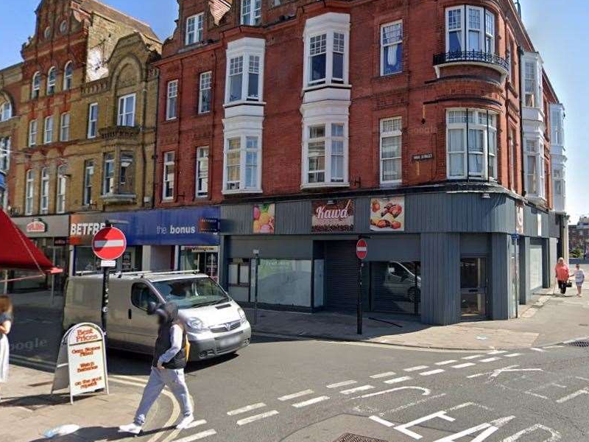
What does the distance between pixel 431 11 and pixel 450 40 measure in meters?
1.27

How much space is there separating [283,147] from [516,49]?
10544mm

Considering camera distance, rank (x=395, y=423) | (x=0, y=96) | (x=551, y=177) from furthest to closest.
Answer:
(x=0, y=96) → (x=551, y=177) → (x=395, y=423)

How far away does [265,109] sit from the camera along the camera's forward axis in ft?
66.9

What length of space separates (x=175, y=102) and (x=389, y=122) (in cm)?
1150

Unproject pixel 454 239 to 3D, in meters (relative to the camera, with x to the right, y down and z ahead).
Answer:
(5.18, 0.61, 15.54)

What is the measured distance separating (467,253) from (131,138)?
57.6 ft

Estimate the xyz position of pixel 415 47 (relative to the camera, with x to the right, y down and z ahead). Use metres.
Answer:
(4.24, -6.06, 16.78)

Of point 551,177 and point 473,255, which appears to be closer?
point 473,255

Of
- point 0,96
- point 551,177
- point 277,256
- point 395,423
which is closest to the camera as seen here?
point 395,423

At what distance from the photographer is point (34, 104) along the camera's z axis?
29578 millimetres

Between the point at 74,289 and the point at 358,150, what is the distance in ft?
34.8

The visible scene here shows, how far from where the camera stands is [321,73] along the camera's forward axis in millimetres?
18688

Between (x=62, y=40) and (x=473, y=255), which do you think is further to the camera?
(x=62, y=40)

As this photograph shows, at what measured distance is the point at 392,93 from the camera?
1714 centimetres

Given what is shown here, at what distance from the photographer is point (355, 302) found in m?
18.2

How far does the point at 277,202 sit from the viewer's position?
19.2 metres

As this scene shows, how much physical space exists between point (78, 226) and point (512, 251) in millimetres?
21674

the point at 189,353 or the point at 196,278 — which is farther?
the point at 196,278

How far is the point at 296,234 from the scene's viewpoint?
739 inches

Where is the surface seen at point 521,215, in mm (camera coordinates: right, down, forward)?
(8641, -212, 18254)

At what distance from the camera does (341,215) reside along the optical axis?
1758 cm

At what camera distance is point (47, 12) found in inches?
1171
